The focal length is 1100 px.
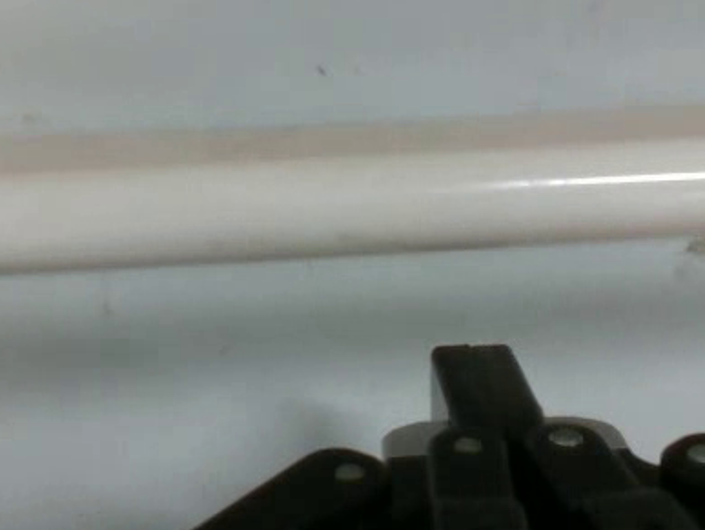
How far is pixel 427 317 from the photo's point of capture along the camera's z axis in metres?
0.265

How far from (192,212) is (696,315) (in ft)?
0.539

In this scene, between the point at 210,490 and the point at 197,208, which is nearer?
the point at 197,208

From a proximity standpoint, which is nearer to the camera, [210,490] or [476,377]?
[476,377]

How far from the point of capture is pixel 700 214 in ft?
0.490

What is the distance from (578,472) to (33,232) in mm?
76

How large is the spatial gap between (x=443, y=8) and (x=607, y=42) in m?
0.046

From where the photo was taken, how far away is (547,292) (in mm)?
270

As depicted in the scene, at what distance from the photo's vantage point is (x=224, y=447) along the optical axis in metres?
0.249

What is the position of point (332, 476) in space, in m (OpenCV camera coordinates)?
(-0.003, 0.027, 0.140)

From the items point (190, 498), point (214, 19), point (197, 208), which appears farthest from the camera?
point (214, 19)

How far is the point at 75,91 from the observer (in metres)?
0.291

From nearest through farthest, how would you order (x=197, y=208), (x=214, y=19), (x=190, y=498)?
(x=197, y=208) → (x=190, y=498) → (x=214, y=19)

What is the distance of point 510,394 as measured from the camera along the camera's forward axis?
166mm

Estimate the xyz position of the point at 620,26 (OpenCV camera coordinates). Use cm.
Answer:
(7.4, -6.6, 31.2)

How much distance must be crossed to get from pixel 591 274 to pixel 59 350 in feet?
0.424

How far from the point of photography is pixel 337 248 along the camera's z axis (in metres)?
0.148

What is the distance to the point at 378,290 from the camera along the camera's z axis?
26.8 cm

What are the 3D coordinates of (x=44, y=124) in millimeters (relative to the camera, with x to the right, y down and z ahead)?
(-80, -37, 285)

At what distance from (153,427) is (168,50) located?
108mm

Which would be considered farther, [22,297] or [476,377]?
[22,297]

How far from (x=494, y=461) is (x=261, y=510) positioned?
3.1cm

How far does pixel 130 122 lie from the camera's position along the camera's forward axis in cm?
28.7
